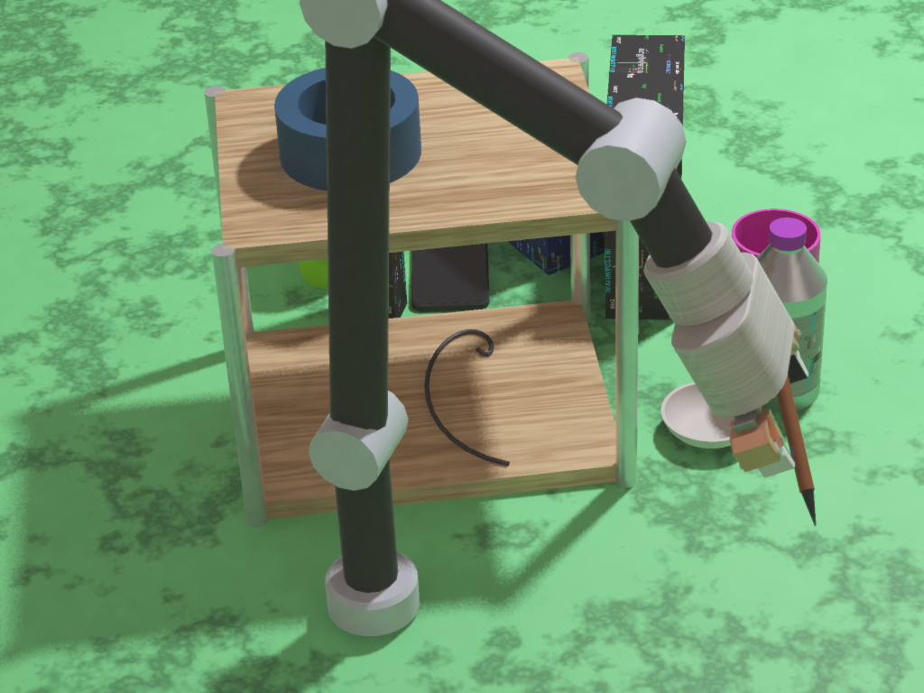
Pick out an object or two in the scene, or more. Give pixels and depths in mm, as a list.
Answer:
- pen [797, 447]: 1470 mm

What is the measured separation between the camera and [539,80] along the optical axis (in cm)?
136.8

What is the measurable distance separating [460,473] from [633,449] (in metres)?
0.14

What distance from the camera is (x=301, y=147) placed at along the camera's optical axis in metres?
1.70

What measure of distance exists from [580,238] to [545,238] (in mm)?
94

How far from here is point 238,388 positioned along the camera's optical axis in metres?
1.72

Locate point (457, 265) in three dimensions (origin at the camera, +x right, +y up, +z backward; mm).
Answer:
(-5, 75, -2075)

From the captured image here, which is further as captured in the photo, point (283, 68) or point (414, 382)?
point (283, 68)

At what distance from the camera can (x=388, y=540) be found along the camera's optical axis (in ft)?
5.46

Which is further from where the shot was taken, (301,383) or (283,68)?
(283,68)

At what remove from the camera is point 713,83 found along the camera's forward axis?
2340mm

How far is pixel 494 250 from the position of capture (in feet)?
6.91

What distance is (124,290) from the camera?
2079 millimetres

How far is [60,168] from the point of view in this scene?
7.406ft

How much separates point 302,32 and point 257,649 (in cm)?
96.6

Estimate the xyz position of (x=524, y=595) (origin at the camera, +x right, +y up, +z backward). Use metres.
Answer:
(0.048, -0.193, -1.725)

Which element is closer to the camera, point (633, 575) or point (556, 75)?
point (556, 75)

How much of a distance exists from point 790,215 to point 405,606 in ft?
1.81
